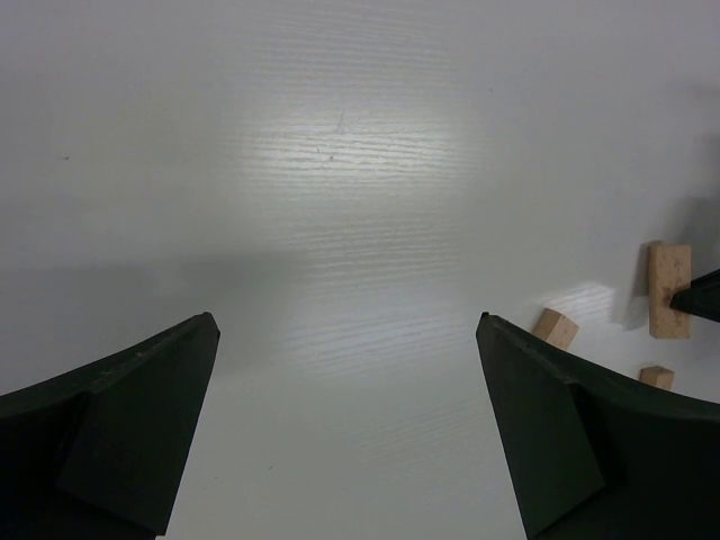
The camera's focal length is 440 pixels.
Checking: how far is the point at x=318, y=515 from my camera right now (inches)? I'd estimate 11.1 inches.
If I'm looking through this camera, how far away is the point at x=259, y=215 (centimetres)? The depth is 22.1 centimetres.
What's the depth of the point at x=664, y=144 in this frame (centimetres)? That's 33.1 centimetres.
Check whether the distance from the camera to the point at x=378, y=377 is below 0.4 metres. yes
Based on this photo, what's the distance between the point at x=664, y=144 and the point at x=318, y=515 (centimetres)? Estimated: 36.5 centimetres.
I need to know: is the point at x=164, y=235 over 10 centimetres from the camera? yes
